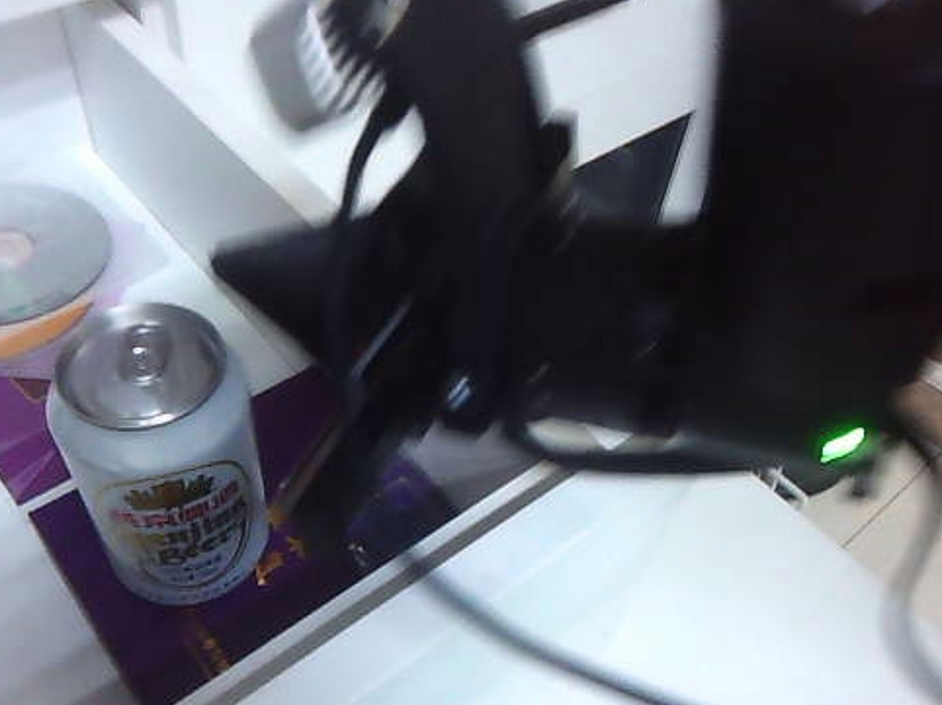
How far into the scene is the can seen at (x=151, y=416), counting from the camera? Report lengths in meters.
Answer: around 0.285 m
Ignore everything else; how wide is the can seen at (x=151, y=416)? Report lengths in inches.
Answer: around 2.5 in
